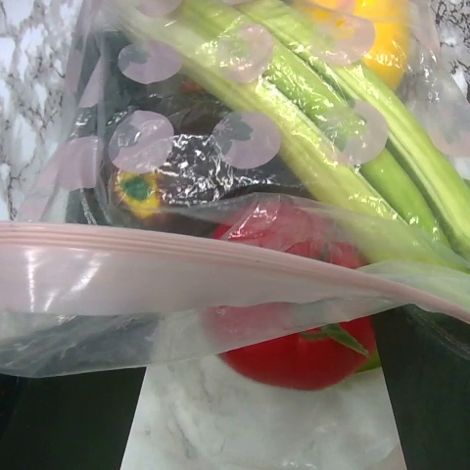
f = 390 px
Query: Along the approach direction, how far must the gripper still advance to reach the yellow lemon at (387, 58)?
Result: 3 in
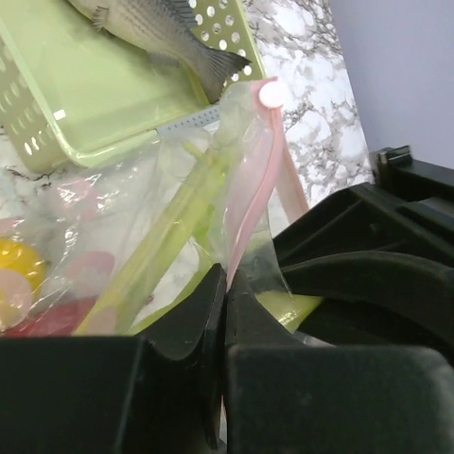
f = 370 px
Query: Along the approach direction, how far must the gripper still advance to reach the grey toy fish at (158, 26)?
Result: 10 in
